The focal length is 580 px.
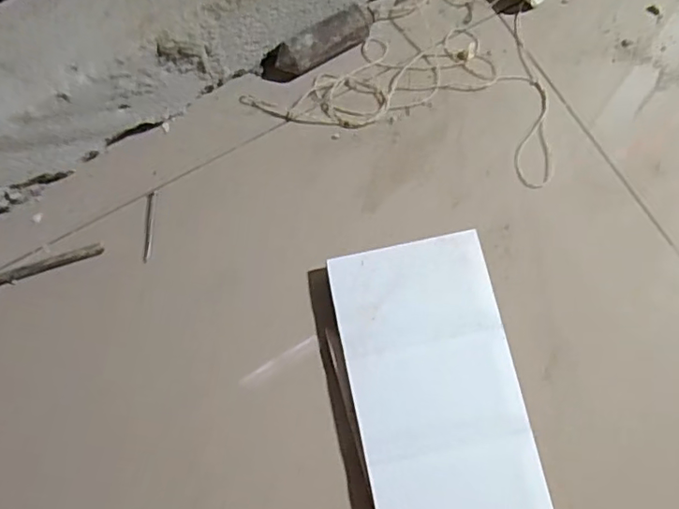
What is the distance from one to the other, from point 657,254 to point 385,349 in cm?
18.9

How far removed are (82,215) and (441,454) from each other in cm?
28.3

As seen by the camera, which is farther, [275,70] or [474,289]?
[275,70]

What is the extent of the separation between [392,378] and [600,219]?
6.93 inches

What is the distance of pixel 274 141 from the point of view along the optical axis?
1.343 feet

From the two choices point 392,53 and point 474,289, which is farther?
point 392,53

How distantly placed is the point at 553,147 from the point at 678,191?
8.7 cm

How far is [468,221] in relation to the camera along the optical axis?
38.3 centimetres

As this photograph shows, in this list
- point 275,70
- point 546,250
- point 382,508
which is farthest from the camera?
point 275,70

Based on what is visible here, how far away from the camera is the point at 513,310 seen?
14.16 inches

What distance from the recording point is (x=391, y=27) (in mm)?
426

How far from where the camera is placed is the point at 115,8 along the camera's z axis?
13.95 inches

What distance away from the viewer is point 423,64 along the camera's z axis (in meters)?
0.42

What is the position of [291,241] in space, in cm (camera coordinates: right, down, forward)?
(-3.2, -0.8, 38.9)

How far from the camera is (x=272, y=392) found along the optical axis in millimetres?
363

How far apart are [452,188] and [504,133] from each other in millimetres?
54

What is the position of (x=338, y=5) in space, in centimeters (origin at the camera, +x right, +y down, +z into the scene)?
(0.0, -17.5, 40.7)

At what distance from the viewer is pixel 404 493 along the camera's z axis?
1.067 ft

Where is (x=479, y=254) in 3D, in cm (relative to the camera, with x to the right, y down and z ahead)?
(8.8, 0.0, 35.8)

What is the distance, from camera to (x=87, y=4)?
355 millimetres

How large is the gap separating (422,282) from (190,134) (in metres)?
0.20

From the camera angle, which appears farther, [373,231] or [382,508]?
[373,231]

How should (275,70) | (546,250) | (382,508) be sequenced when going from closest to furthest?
(382,508) < (546,250) < (275,70)
